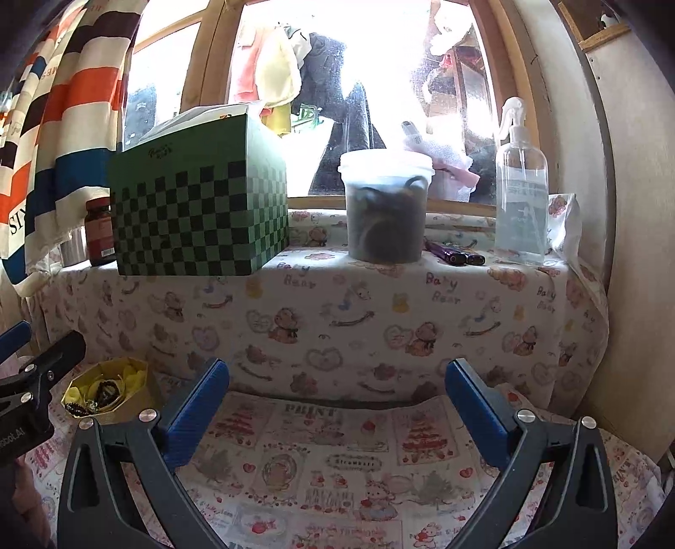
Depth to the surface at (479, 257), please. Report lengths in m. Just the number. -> 0.237
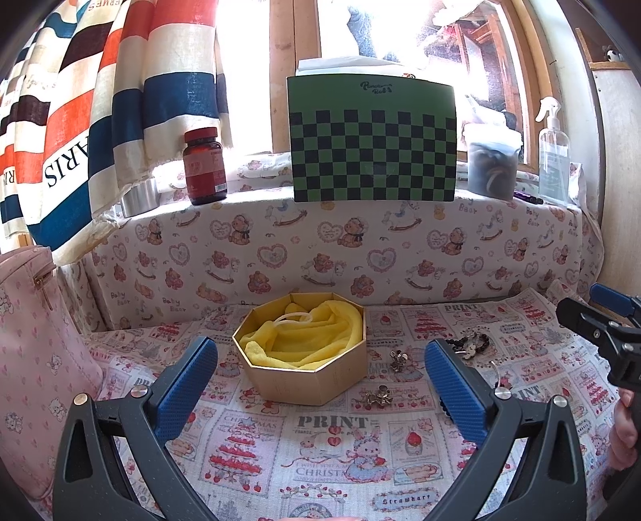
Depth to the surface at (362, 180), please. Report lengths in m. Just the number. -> 0.233
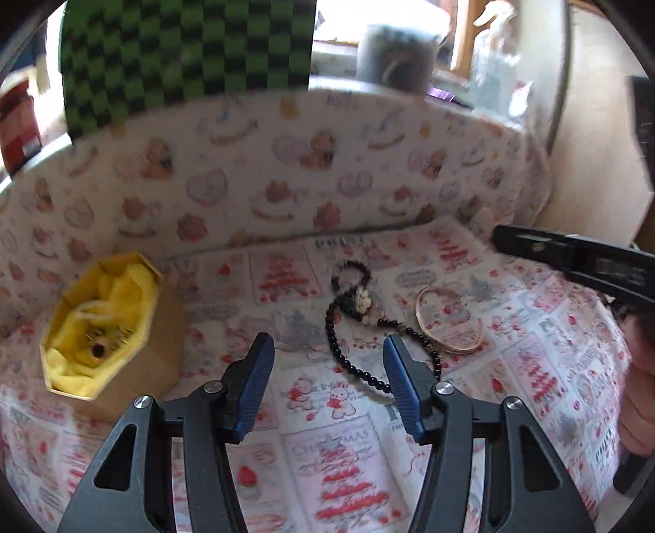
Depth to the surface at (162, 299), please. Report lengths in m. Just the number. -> 0.131
